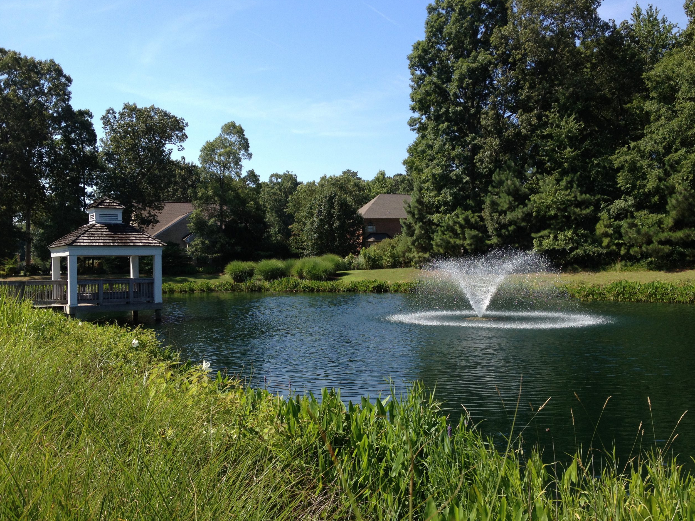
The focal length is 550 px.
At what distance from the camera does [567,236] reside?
114ft

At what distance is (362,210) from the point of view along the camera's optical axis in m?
65.2

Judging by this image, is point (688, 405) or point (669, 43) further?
point (669, 43)

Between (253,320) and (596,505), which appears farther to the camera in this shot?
(253,320)

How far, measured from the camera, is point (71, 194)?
138 ft

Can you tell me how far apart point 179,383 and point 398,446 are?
7.31 feet

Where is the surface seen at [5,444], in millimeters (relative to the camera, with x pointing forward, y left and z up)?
(3028, 1877, -1008)

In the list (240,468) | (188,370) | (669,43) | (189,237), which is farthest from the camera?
(189,237)

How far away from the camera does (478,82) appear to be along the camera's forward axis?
124 ft

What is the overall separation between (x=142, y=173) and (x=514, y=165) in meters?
30.1

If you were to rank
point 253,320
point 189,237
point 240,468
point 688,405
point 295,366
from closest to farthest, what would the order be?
point 240,468, point 688,405, point 295,366, point 253,320, point 189,237

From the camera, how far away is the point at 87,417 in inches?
135

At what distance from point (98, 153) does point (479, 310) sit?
35.3m

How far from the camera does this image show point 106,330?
10.1 meters

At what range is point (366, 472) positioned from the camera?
4043 millimetres

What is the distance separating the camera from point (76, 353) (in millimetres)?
6520

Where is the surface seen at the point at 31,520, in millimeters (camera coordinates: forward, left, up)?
(2411, 1380, -1135)

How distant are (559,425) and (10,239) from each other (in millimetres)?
43699

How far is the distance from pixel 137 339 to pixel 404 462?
6.08 meters

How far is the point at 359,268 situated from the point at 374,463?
3917 cm

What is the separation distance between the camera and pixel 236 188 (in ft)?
162

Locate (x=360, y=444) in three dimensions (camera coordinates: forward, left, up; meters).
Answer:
(4.21, -0.10, -1.41)

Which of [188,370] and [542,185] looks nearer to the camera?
[188,370]
